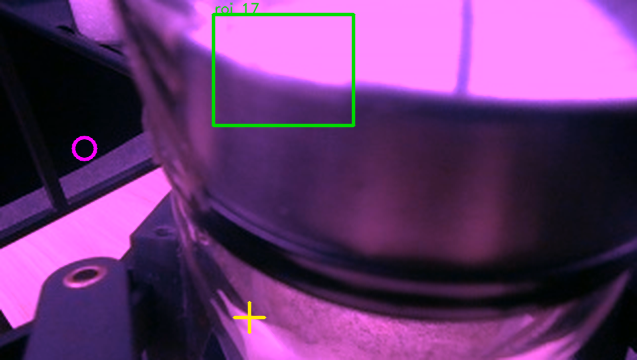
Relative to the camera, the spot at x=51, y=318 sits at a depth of 6.0cm.
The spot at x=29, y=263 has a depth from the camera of 48.6cm.
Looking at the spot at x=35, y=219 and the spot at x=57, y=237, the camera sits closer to the spot at x=35, y=219.
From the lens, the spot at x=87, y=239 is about 51.6cm away.
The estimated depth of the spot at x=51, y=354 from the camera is 5.4cm.
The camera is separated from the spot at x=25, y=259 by 49.1cm.
